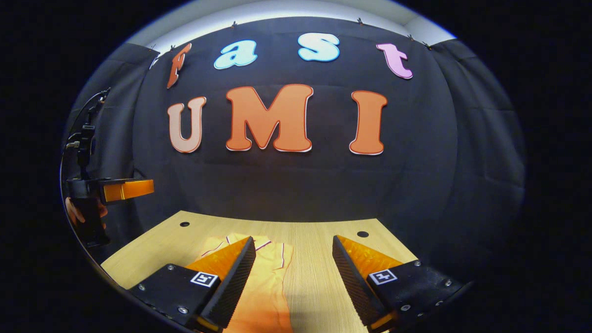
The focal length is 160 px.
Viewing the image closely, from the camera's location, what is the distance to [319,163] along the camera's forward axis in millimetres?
630

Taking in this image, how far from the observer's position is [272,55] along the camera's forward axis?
19.88 inches

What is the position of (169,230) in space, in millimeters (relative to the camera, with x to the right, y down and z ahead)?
(-567, 319, 483)

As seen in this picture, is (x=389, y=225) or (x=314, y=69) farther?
(x=389, y=225)

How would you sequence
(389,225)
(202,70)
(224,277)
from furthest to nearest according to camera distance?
(389,225)
(202,70)
(224,277)

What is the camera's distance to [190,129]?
0.597 meters

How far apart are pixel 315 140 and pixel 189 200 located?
73.7 centimetres

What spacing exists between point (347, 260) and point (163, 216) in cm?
108.0

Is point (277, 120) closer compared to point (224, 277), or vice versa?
point (224, 277)

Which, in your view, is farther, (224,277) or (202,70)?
(202,70)

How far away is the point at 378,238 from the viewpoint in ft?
1.667

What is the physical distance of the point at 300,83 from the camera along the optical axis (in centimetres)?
54.0

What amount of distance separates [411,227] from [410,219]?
0.068 metres

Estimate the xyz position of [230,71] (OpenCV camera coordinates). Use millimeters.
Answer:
(-277, -472, 524)

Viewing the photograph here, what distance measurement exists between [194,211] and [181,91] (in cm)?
72.9

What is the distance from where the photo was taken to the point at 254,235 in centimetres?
55.0

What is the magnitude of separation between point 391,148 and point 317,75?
463 mm

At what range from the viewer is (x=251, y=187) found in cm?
66.7

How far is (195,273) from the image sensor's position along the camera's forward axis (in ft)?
0.187

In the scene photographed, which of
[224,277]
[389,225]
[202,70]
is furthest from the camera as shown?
[389,225]

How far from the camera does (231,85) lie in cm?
54.3

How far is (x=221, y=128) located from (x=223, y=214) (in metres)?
0.480

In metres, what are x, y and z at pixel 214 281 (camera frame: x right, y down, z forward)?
(-0.044, 0.071, 0.056)
